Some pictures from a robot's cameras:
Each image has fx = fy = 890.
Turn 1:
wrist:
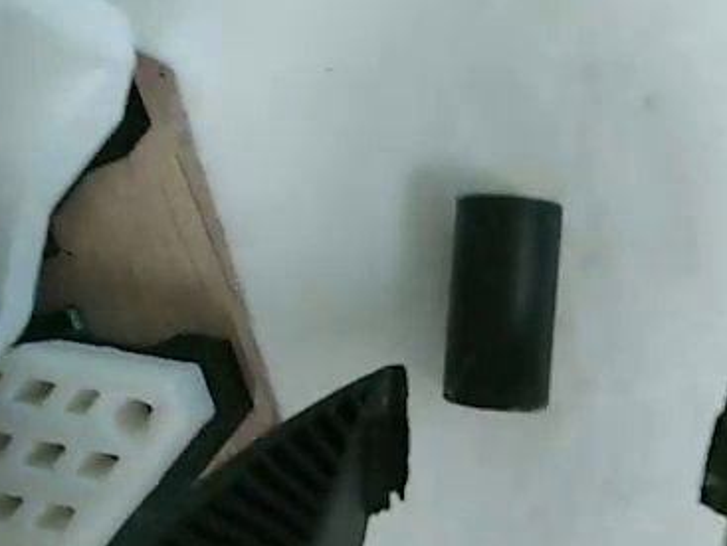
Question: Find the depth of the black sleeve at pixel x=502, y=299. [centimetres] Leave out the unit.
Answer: 14.2

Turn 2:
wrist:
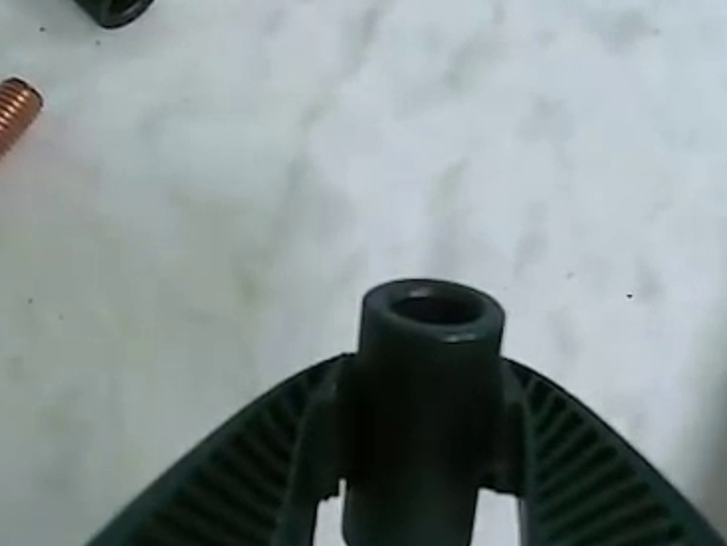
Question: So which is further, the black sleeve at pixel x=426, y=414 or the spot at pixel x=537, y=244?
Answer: spot at pixel x=537, y=244

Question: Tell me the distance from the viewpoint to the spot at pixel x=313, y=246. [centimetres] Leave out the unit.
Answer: 19.7

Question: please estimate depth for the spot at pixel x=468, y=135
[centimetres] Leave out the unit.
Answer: 20.7

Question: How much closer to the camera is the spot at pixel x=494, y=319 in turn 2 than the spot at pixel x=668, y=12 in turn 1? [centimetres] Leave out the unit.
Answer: 2.9

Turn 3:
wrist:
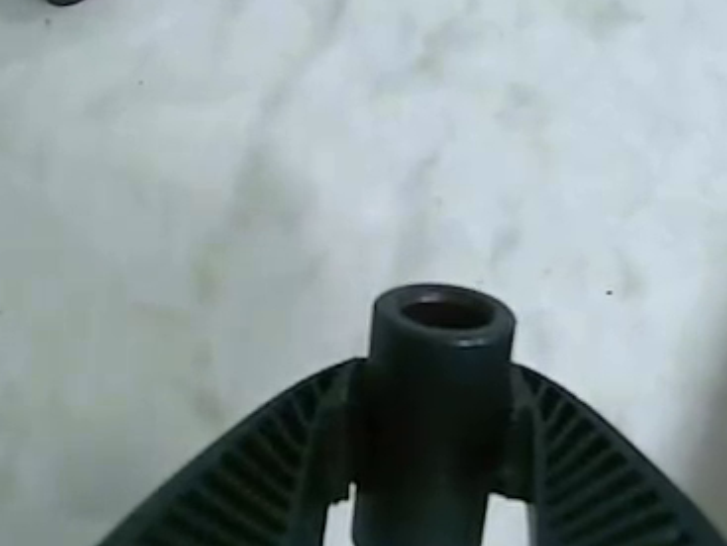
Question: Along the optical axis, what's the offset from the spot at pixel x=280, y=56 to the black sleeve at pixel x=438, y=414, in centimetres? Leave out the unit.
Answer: -8.1

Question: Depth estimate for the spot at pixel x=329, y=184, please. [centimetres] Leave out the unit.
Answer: 19.0

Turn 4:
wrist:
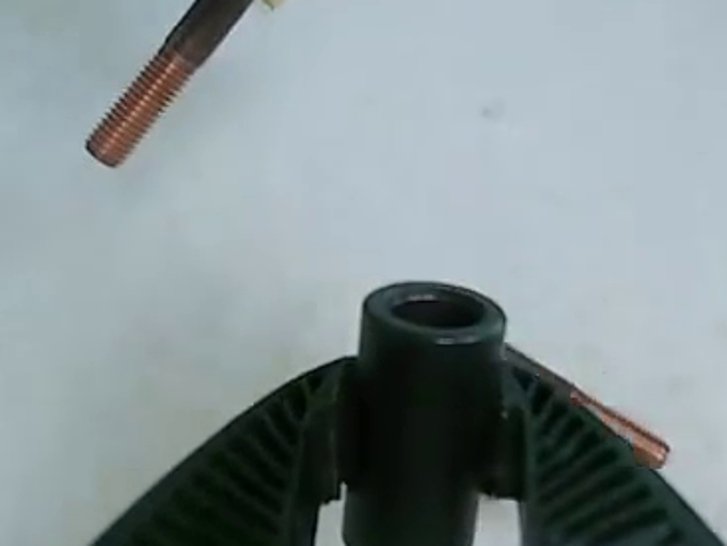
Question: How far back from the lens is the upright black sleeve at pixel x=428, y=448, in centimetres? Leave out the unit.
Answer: 12.1

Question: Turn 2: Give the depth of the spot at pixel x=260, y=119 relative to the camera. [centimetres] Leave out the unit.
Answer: 20.4

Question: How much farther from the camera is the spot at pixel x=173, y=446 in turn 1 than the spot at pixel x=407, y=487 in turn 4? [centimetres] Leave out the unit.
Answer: 2.4

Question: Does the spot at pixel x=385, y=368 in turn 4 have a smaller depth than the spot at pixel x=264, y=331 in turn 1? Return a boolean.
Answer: True

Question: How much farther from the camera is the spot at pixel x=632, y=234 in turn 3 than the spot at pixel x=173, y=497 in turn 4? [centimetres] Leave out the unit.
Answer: 9.2

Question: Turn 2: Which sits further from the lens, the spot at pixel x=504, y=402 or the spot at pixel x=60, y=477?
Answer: spot at pixel x=60, y=477

